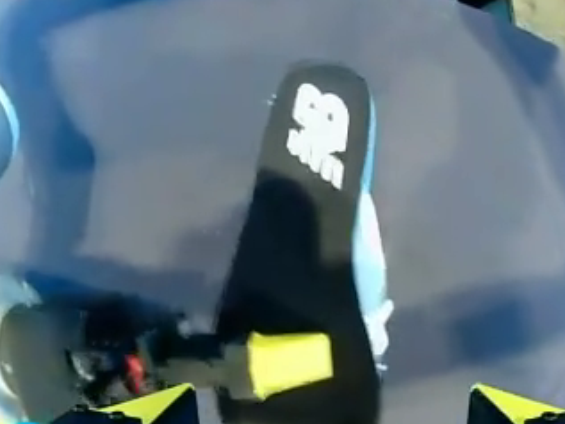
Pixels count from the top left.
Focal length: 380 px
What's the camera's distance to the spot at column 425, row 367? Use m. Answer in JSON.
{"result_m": 0.407}
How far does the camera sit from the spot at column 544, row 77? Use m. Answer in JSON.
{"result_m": 0.438}
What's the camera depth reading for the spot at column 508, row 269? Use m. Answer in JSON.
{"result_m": 0.415}
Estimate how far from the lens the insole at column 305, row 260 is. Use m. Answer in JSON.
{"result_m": 0.183}
